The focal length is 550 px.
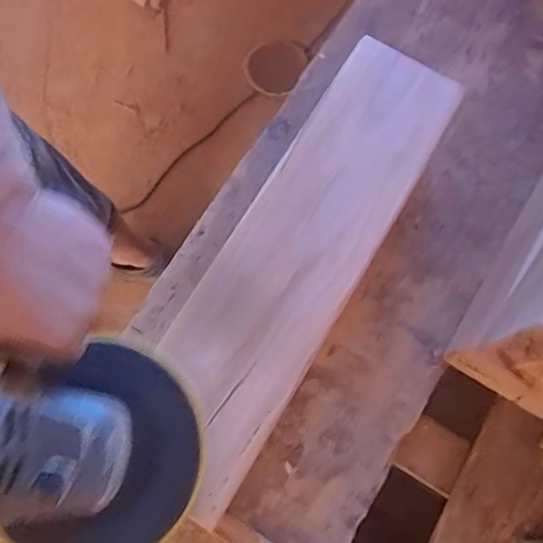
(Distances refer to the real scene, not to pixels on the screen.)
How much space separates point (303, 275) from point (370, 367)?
0.523ft

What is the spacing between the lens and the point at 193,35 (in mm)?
1492

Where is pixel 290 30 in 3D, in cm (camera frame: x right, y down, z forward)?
(5.1, -66.1, 149.8)

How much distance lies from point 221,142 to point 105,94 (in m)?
0.34

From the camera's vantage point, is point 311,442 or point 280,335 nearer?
point 280,335

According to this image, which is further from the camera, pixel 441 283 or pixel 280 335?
pixel 441 283

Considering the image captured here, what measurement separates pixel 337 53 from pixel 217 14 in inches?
39.27

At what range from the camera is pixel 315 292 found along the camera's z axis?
465 millimetres

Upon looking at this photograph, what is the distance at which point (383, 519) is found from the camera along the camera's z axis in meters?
1.21

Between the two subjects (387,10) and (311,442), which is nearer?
(311,442)

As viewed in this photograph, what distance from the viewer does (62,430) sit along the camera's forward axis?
0.34m

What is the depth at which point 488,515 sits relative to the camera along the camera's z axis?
0.53 metres

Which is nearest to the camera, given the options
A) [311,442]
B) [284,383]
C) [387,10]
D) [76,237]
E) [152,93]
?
[76,237]

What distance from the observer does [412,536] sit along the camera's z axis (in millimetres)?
1162

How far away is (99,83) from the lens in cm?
143.5

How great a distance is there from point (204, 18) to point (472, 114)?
1087mm

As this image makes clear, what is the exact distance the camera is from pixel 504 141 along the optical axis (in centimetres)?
65.2

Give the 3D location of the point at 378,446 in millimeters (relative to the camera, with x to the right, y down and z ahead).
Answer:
(106, 174, 547)

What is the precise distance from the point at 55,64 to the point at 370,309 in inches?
49.32

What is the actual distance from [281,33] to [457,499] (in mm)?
1310

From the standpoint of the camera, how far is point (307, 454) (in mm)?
550

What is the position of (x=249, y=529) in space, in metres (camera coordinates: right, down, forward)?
(-0.021, 0.244, 0.517)

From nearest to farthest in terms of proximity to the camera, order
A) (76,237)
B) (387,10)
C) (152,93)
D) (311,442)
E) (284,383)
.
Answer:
1. (76,237)
2. (284,383)
3. (311,442)
4. (387,10)
5. (152,93)
